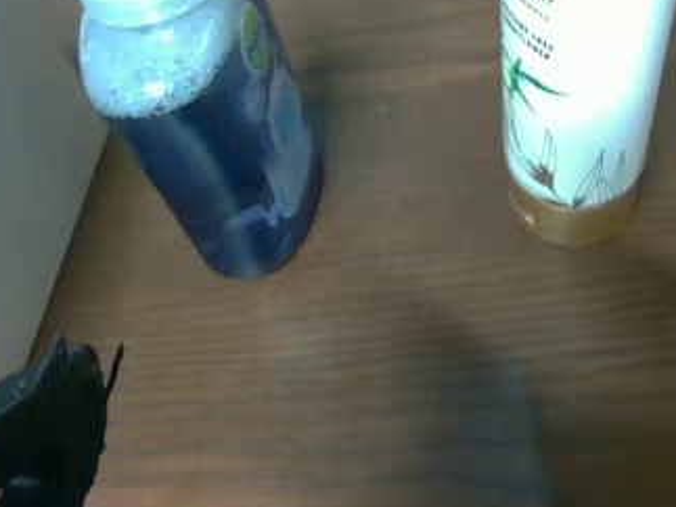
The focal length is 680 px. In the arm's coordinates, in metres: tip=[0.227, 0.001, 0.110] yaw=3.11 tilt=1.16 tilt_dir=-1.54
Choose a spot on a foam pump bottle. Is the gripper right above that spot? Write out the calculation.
Foam pump bottle: pixel (183, 59)
Spot straight below the gripper: below the picture
Offset right in the picture ~ -0.074 m
Offset up in the picture ~ 0.109 m
Picture right, in the arm's axes = (cos(yaw), sin(yaw)) = (cos(3.11), sin(3.11)) = (-1.000, 0.032)
Picture up, in the arm's axes = (-sin(yaw), cos(yaw)) = (-0.032, -1.000)
Move = offset right * picture right + offset up * picture up = -0.074 * (-1.000, 0.032) + 0.109 * (-0.032, -1.000) = (0.071, -0.111) m
New position = tip + move = (0.227, 0.001) + (0.071, -0.111) = (0.298, -0.110) m
Length of the move = sqrt(0.071**2 + (-0.111)**2) = 0.132 m
Lined up (within 0.02 m)? 0.132 >= 0.02, so no
